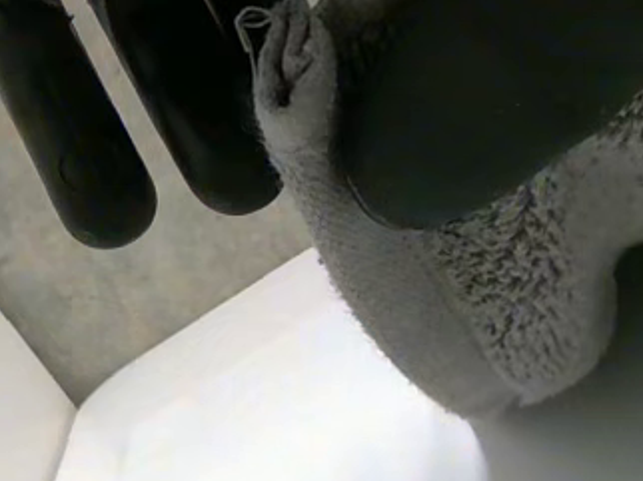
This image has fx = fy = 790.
- How far does the camera sit from the point at 144,446, in inches?
- 20.4 inches
- distance from camera to the point at 182,332, in inches?
- 27.7 inches
- What's the depth to the point at 308,382, in inches?
- 18.3 inches
- Give the depth of the point at 14,280 relative to the camera. Give it in inches.
- 27.2 inches
